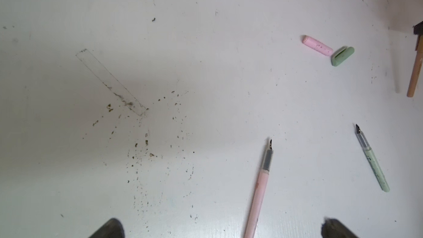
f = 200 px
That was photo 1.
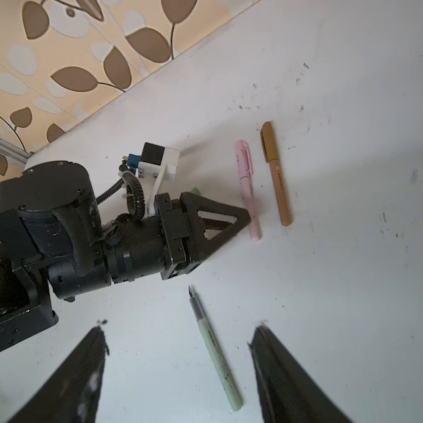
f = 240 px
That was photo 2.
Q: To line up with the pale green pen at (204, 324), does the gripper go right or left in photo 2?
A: right
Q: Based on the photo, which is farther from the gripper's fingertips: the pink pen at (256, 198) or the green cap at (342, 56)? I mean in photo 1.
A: green cap
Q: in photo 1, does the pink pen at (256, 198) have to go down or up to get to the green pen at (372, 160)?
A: up
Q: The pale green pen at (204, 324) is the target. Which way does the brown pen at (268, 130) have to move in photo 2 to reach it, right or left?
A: left
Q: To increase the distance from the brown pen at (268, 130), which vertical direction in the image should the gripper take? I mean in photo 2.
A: down
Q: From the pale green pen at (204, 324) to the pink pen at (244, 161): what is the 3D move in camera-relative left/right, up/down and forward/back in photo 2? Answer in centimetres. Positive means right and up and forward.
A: 6.2, 18.9, 5.5
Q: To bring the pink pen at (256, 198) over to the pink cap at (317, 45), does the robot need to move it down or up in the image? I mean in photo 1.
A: up
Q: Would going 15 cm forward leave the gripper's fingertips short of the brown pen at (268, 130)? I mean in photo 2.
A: Yep
